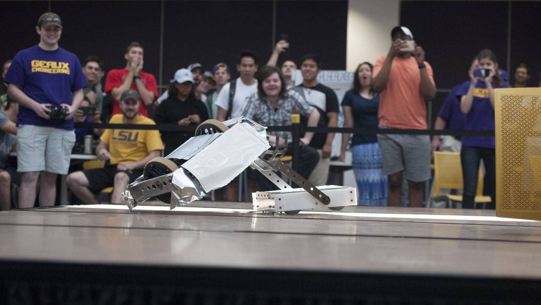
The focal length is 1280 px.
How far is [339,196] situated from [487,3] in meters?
11.1

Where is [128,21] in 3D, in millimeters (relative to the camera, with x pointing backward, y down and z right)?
(-15383, -1578, -1706)

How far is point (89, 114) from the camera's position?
29.0ft

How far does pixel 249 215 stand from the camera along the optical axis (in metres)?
3.59

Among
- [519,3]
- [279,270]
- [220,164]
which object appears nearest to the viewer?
[279,270]

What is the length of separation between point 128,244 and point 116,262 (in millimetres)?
418

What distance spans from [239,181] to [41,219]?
19.6 ft

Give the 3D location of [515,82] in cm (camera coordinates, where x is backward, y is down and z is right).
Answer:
(-1269, -69, 243)

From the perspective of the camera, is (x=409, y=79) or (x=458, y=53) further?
(x=458, y=53)

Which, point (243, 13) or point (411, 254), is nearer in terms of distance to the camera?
point (411, 254)

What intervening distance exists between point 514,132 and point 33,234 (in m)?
1.18

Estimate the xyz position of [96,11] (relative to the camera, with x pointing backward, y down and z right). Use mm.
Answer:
(-15469, -1712, -2109)

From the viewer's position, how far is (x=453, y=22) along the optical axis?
48.3 ft

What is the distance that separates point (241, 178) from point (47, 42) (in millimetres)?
2487

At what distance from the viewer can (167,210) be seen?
383 centimetres

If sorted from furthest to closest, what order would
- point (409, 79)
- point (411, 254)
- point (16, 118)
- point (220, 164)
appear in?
point (16, 118)
point (409, 79)
point (220, 164)
point (411, 254)

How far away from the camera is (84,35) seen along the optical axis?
51.0 ft

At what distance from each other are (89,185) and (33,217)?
5.16m

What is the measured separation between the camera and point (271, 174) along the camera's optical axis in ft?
12.3

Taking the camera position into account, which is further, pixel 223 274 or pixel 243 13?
pixel 243 13

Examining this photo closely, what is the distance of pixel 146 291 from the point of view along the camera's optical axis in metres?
1.67

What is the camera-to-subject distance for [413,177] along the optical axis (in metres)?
7.12

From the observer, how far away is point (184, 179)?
3205 millimetres
